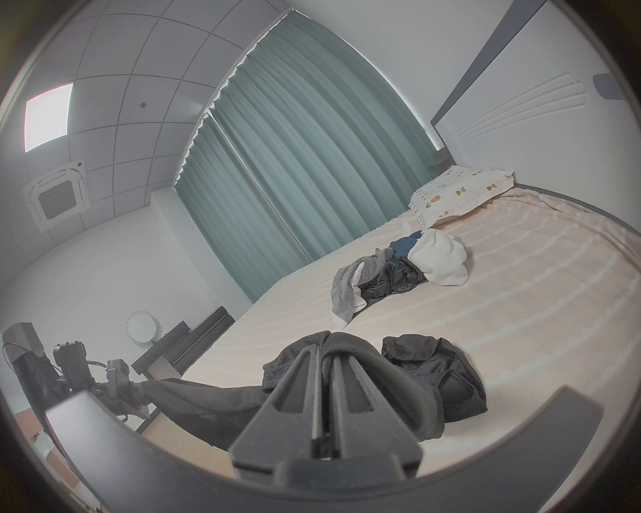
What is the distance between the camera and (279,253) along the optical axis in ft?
7.441

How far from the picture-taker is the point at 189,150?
6.680 feet

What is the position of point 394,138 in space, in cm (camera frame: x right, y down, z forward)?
(64.8, -103.0, 125.5)

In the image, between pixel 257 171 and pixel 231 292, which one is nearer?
pixel 257 171

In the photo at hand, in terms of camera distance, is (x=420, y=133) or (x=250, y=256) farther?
(x=250, y=256)

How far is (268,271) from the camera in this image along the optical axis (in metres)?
2.492

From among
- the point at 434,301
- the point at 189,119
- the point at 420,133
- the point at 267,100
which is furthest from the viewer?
the point at 189,119

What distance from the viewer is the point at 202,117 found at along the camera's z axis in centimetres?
168.3

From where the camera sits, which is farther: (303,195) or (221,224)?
(221,224)

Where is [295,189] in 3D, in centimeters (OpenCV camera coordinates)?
(-26.4, -72.3, 179.0)

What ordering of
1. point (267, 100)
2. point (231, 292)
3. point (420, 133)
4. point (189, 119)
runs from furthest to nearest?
point (231, 292) > point (189, 119) > point (267, 100) > point (420, 133)

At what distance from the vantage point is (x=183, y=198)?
2.534 meters

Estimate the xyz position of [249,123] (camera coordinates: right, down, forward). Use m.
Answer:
(-0.797, -1.521, 1.587)

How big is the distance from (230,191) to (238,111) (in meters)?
1.027

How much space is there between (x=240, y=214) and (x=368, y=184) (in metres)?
1.695

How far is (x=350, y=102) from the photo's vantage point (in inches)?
47.98

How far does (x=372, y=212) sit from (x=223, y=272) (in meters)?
2.595

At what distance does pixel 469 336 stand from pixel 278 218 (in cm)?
203.6

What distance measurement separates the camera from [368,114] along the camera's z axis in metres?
1.226

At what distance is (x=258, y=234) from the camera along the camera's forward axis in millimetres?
2250

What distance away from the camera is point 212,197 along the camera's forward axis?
88.96 inches

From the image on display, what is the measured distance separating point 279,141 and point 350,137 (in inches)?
29.63

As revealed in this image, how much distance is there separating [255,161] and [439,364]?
2.231 m
